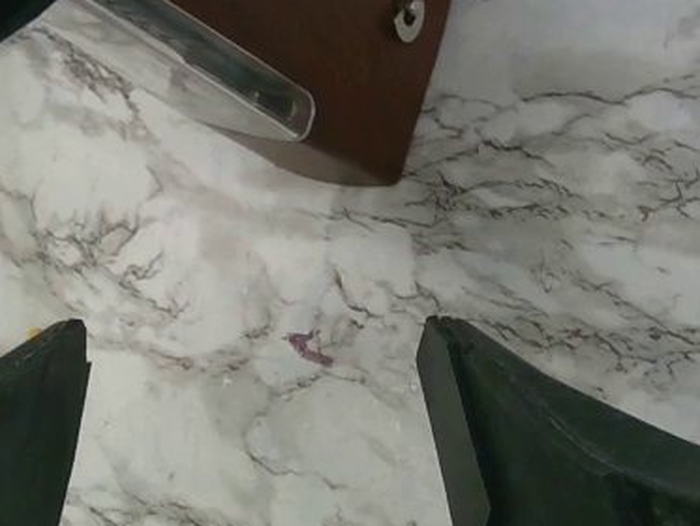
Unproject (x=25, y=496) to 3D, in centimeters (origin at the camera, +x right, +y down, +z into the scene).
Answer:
(-5.0, 3.6, 11.0)

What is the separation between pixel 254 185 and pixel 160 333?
0.096 meters

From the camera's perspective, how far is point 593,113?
0.281 metres

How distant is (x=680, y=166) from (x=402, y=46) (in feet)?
0.363

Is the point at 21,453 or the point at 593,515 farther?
the point at 21,453

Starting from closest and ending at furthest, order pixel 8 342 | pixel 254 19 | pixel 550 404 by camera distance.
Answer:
pixel 550 404
pixel 254 19
pixel 8 342

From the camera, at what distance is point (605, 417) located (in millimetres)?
95

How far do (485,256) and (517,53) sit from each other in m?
0.082

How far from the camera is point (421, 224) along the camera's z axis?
0.314 metres

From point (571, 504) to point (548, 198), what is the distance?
0.725 feet

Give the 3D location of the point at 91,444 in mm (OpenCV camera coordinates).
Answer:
(-147, 102, 407)

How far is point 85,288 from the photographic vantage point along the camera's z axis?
0.416 m

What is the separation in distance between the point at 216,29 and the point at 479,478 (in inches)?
6.29

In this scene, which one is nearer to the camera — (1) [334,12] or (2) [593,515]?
(2) [593,515]

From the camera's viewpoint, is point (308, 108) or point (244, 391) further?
point (244, 391)

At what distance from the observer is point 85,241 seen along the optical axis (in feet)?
1.370

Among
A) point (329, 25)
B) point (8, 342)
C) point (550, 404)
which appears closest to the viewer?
point (550, 404)

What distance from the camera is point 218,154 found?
37.0 cm

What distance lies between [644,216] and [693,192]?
0.058 ft

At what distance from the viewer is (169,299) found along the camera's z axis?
0.382m

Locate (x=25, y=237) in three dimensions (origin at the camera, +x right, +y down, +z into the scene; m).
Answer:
(-0.204, -0.016, 0.445)

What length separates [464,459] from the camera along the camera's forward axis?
0.412ft

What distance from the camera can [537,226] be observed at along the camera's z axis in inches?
11.41
